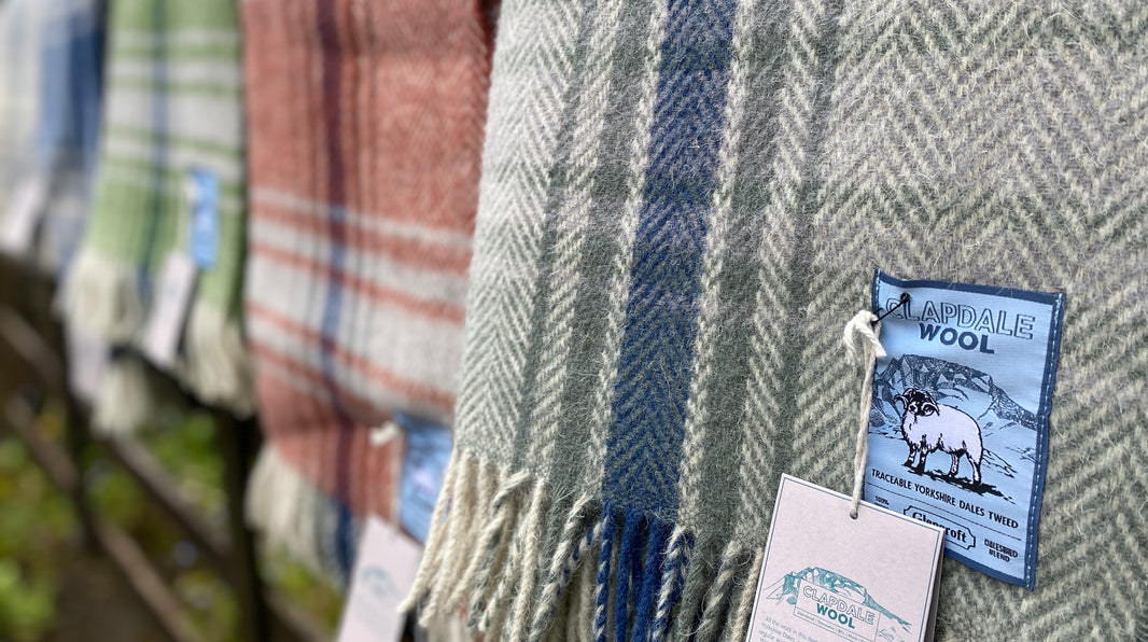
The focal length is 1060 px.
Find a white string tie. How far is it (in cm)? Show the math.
Location: (868, 359)
Endpoints: (856, 517), (866, 310)
Span in the image = sqrt((866 - 856)^2 + (517 - 310)^2) = 207 px
True span: about 6.2 cm
Distance from the camera = focal length * true span / span in the image = 1060 * 6.2 / 207 = 31.7 cm
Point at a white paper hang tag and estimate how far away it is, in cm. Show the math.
Location: (169, 309)
Endpoints: (156, 364), (183, 253)
Span in the image = sqrt((183 - 156)^2 + (364 - 253)^2) = 114 px
True span: about 8.0 cm
Distance from the camera = focal length * true span / span in the image = 1060 * 8.0 / 114 = 74.4 cm
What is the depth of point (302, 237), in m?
0.622
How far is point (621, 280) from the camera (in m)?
0.370
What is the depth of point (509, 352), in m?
0.396
